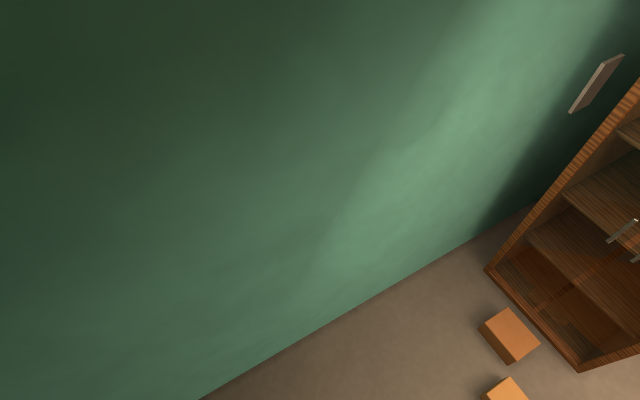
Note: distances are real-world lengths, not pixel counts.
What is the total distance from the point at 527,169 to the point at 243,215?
2021 mm

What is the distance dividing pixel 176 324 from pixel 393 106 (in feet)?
3.865

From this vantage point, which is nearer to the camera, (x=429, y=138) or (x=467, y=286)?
(x=429, y=138)

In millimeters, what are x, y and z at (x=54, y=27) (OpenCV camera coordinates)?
(-412, -268, 539)

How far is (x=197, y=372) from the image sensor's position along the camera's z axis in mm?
1897

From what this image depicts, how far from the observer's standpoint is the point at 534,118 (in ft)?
5.731

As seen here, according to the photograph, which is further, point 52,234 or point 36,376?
point 36,376

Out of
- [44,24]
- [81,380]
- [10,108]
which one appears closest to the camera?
[44,24]

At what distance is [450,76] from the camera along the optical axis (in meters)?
1.143

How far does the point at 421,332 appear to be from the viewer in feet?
8.034

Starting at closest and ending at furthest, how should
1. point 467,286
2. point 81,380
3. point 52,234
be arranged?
point 52,234 → point 81,380 → point 467,286

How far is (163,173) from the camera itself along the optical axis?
839 mm

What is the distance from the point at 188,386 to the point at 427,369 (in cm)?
150.4

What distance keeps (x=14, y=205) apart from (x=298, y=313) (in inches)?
61.69

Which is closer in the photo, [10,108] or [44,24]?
[44,24]

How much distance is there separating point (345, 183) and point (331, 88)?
17.36 inches

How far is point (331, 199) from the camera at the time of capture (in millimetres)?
1316

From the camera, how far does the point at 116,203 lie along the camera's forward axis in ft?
2.730

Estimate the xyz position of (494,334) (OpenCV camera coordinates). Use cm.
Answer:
(114.5, 88.3, 227.7)

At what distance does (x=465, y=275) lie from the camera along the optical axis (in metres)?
2.689

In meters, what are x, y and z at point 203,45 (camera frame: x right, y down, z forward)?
(-0.226, -0.299, 0.672)

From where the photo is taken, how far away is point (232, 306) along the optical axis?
1.538 meters

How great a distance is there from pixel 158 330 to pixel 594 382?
2639 millimetres
